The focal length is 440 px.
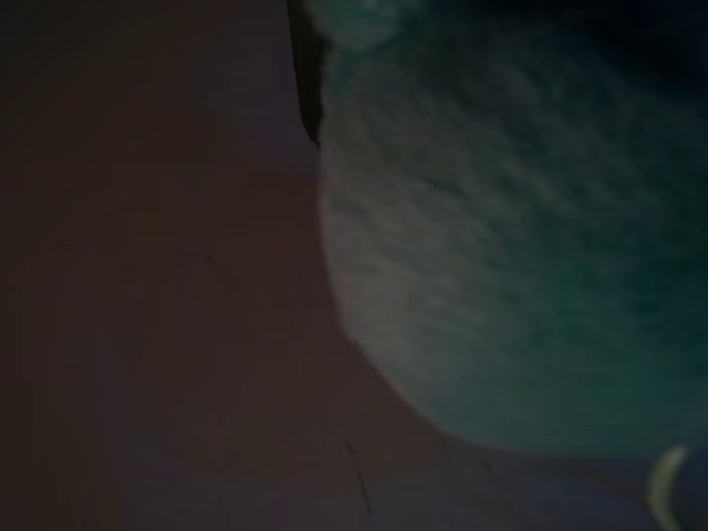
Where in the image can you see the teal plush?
[509, 242]

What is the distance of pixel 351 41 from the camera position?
2.84 inches

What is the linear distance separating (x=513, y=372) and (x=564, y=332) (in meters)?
0.012

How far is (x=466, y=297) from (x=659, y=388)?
32 mm

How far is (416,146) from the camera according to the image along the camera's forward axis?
69 mm

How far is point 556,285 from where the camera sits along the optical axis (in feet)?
0.210

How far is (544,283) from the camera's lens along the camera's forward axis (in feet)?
0.212

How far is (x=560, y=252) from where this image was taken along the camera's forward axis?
63mm

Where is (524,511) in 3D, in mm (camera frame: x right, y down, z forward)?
(40, 56, 103)

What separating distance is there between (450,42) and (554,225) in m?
0.031

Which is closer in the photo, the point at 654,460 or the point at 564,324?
the point at 564,324

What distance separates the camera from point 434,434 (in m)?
0.113

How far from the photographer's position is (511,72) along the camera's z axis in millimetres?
63

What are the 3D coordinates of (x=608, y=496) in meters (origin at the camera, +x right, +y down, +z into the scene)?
(0.059, 0.052, 0.101)

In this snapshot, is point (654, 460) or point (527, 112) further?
point (654, 460)

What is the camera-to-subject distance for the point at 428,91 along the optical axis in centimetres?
6.7

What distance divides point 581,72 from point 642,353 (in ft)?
0.136
